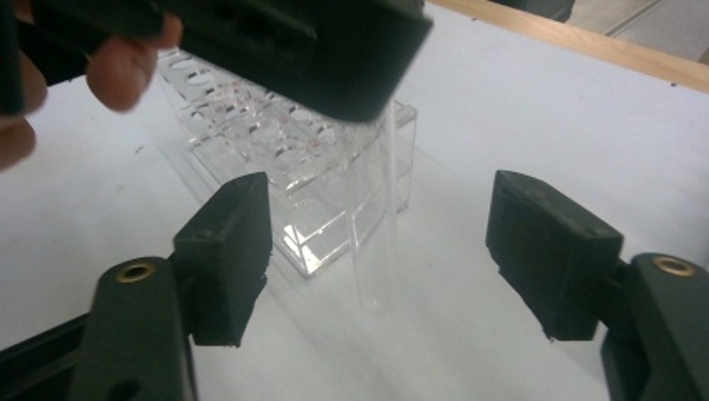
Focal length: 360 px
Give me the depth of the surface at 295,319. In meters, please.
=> 0.185 m.
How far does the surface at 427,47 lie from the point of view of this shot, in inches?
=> 14.3 in.
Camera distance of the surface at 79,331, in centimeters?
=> 6.4 cm.
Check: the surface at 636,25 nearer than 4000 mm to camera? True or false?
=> True.
